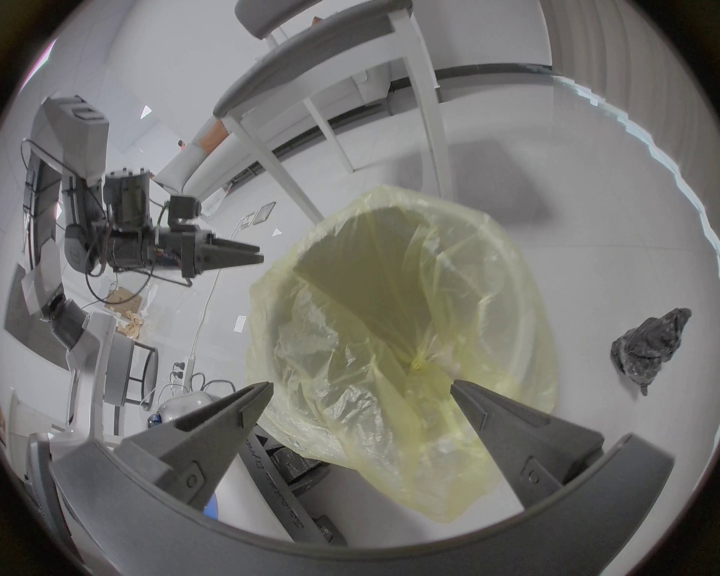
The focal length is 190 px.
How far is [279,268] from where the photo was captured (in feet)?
0.71

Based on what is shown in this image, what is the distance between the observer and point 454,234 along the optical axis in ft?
0.52

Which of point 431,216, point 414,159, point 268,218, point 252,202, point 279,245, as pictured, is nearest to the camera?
point 431,216

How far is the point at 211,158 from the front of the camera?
49.25 inches

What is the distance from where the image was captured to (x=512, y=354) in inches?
3.61

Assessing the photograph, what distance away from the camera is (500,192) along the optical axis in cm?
39.6

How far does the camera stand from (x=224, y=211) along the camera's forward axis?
1423 millimetres

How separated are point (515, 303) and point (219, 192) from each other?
8.800 feet

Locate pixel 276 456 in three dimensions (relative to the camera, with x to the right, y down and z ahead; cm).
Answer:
(-12.6, 25.2, 22.2)

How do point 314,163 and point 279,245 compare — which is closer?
point 279,245

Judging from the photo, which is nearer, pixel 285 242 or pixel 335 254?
pixel 335 254

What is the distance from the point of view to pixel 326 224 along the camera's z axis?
0.21m

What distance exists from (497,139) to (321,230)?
0.74 m

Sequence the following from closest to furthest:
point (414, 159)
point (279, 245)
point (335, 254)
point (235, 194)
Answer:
point (335, 254) → point (414, 159) → point (279, 245) → point (235, 194)

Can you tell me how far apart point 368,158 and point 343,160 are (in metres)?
0.12

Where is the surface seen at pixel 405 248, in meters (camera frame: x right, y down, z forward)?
(0.051, -0.045, 0.209)

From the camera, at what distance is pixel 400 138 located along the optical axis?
71.2 centimetres

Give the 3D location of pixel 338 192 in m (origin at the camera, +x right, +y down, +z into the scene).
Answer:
(-0.079, -0.362, 0.689)

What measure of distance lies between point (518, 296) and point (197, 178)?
2.39 metres

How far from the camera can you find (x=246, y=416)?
0.06 metres

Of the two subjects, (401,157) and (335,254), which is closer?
(335,254)

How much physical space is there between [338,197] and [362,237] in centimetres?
54.6

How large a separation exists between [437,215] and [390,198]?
5.1 cm
